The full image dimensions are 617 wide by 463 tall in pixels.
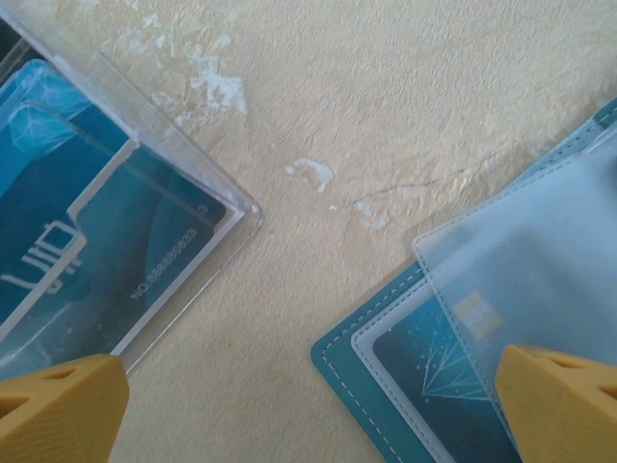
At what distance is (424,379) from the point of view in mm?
101

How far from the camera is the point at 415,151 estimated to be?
11.2cm

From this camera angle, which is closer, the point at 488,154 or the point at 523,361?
the point at 523,361

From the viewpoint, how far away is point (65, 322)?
0.335ft

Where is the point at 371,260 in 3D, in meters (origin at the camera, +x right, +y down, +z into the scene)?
(0.020, 0.009, 0.111)

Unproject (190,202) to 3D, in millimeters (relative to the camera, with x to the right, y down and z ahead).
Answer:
(-31, -7, 103)

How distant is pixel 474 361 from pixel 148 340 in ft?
0.32

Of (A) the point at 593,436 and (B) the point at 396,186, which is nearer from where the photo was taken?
(A) the point at 593,436

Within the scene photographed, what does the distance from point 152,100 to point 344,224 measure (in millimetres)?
82

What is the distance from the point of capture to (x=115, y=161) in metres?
0.08

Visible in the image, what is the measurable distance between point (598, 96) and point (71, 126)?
13.6 cm

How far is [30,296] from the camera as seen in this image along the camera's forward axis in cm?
9.3

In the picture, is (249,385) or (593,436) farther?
(249,385)

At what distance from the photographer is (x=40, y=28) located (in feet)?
0.30

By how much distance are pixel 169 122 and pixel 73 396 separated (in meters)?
0.09

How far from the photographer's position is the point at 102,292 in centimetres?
10.3

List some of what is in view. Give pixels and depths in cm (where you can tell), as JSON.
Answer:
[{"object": "clear plastic case", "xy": [145, 193]}, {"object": "translucent sleeve", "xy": [540, 241], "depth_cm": 9.4}, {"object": "dark teal credit card", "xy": [434, 362], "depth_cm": 10.1}]

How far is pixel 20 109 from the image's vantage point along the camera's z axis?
81 millimetres
